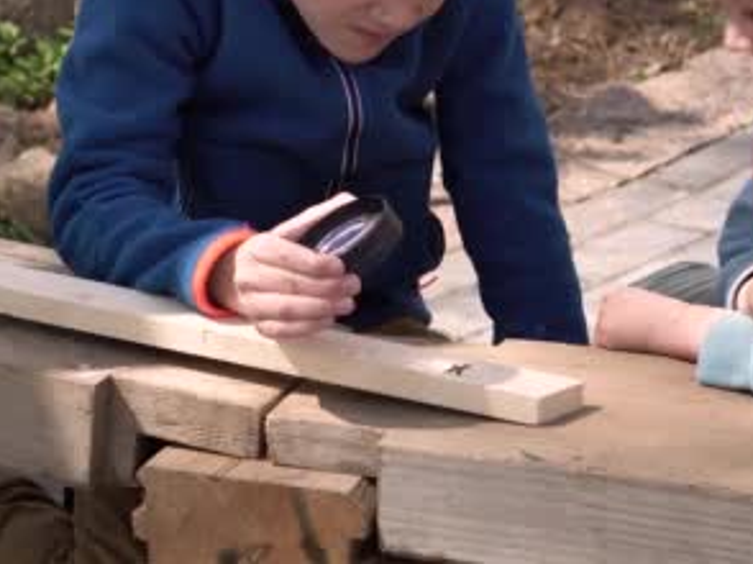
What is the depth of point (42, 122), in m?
5.332
